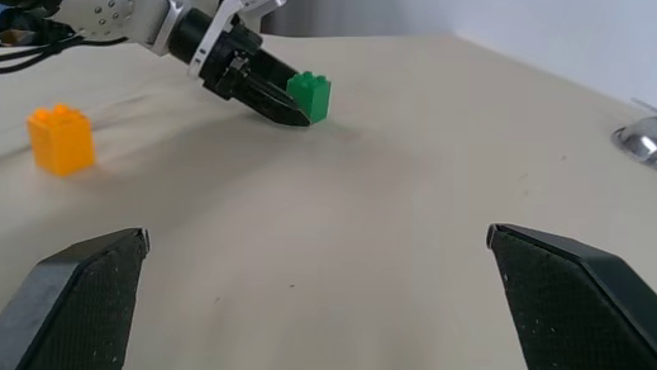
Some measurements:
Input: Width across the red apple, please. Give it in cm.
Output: I can't tell, because I don't see any red apple.
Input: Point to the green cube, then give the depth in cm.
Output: (310, 96), 46.2 cm
